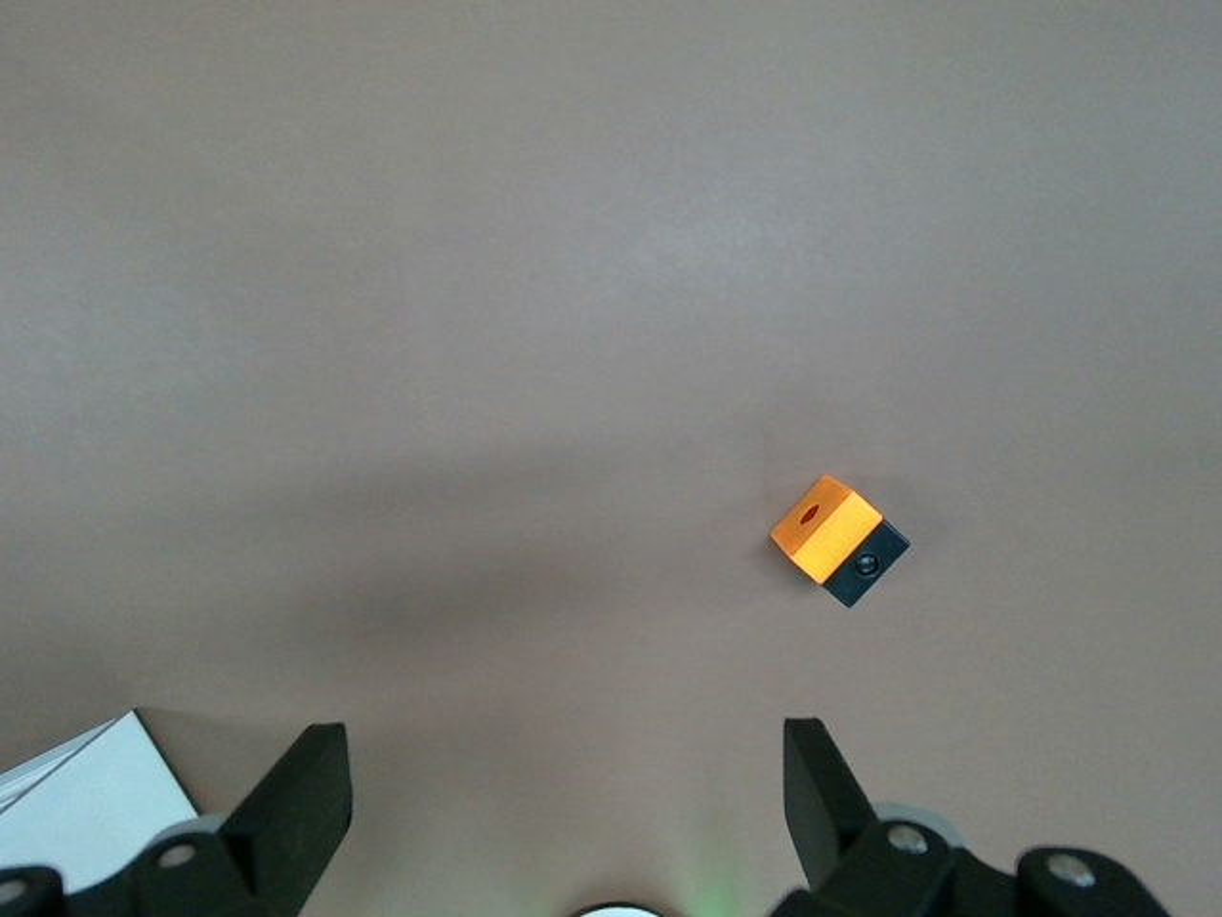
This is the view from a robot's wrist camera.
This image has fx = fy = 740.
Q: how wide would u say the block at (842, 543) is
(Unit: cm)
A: I'd estimate 9.0 cm.
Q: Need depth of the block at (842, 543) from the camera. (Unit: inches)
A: That's 22.2 in.
